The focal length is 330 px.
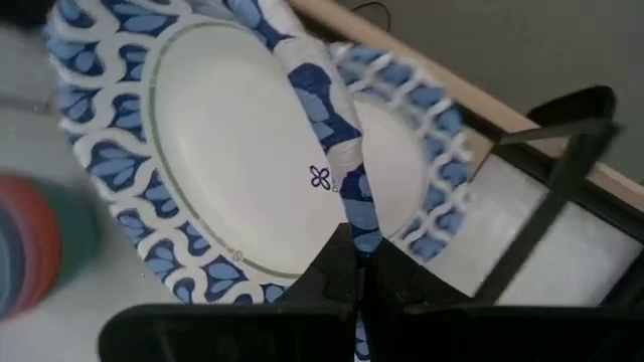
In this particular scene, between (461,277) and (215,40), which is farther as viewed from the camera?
(461,277)

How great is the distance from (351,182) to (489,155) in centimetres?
26.4

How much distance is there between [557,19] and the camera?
112.4 centimetres

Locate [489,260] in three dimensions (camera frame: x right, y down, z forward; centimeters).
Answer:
(15.7, 7.4, 30.5)

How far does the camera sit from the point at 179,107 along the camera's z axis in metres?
0.179

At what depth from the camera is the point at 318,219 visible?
170 mm

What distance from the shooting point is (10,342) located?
0.386 meters

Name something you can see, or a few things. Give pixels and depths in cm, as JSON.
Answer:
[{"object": "held bowl", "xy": [216, 160], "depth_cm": 18.7}]

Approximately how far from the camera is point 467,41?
1.166m

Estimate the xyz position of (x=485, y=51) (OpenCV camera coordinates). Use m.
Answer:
(0.581, -0.470, 1.156)

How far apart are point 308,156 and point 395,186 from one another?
10.9 cm

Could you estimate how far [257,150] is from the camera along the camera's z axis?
174mm

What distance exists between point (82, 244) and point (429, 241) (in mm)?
361

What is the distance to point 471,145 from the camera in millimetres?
292

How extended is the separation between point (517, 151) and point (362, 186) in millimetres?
275

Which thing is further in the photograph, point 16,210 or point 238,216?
point 16,210

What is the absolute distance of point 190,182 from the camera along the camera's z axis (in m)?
0.195

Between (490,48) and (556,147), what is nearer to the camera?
(556,147)
